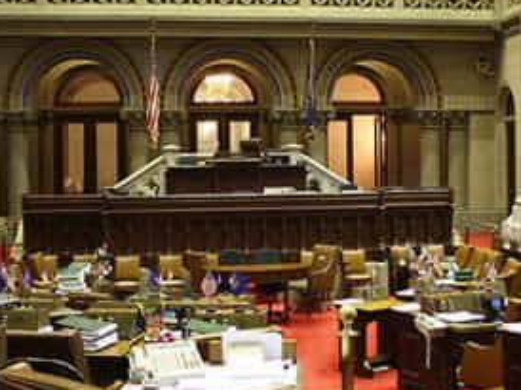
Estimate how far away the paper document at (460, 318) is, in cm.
678.9
